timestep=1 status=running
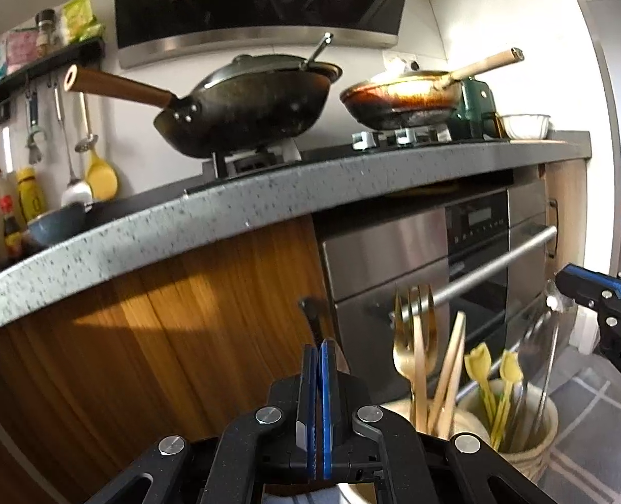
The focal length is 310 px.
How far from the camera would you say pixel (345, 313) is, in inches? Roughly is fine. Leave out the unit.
15
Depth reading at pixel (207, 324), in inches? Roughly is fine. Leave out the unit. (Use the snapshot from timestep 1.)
12
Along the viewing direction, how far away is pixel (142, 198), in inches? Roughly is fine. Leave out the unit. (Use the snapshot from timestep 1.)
27
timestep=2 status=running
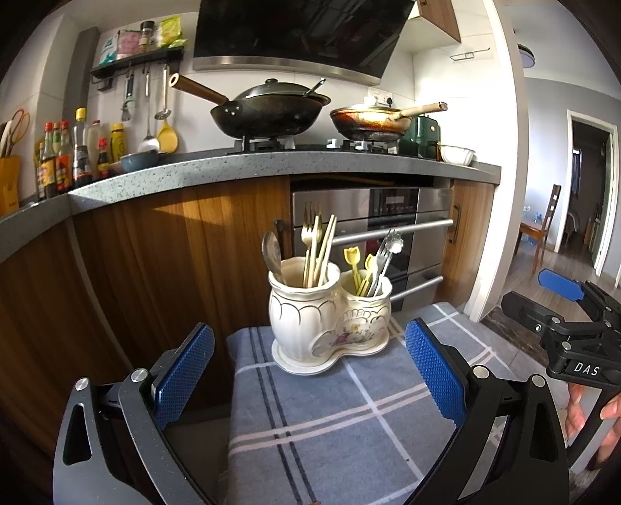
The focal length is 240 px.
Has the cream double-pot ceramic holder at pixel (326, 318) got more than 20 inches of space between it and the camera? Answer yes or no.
No.
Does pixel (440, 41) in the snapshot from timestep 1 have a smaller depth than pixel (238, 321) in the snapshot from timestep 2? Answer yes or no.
No.
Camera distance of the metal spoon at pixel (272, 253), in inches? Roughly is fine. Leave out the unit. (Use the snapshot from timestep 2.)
11
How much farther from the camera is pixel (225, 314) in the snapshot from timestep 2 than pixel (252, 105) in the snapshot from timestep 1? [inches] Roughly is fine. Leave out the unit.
3
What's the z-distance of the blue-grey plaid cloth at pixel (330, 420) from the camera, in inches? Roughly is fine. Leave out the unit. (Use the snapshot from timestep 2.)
10
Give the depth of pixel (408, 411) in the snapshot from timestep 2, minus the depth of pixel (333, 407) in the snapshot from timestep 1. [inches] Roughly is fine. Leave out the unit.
7
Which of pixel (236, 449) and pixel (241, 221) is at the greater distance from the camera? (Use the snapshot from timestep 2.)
pixel (241, 221)
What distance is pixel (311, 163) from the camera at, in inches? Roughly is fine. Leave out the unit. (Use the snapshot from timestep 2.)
17
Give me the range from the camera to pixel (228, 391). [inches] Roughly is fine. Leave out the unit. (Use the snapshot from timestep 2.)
24
